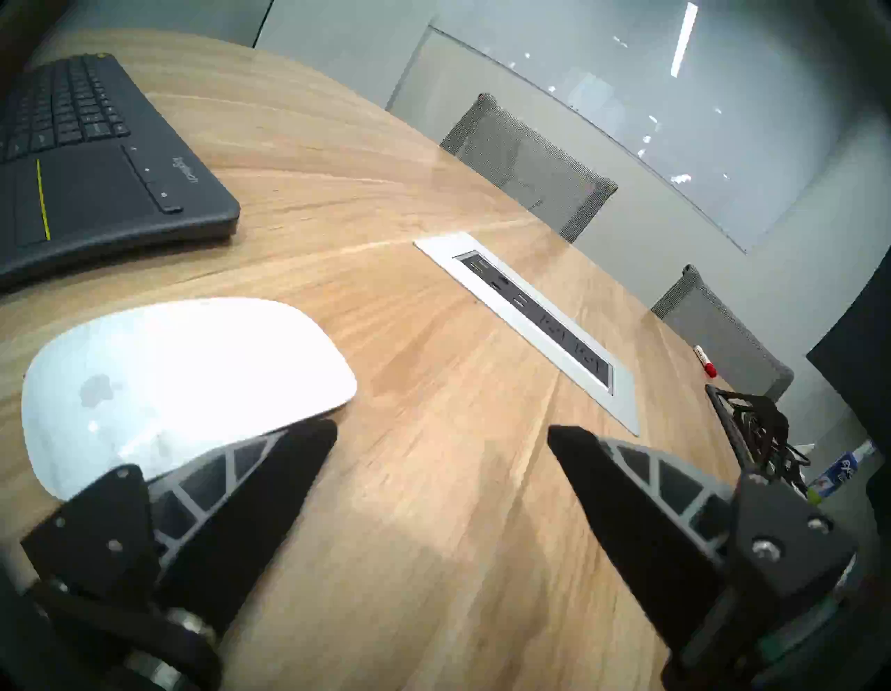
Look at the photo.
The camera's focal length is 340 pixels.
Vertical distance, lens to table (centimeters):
11.2
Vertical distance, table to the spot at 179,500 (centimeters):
3.0
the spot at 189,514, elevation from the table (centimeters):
3.2
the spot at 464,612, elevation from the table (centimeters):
0.0
